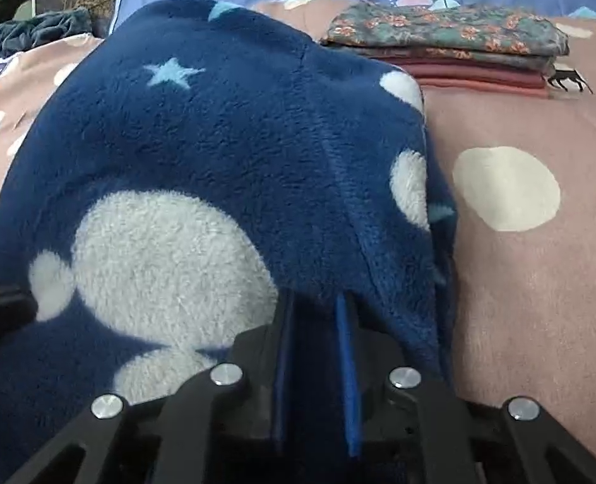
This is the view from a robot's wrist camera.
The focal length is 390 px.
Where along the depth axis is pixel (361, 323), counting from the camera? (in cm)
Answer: 12 cm
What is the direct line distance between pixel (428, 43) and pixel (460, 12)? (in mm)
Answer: 130 mm
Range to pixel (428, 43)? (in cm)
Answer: 28 cm
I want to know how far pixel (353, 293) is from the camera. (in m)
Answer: 0.12 m
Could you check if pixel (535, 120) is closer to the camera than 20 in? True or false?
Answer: True
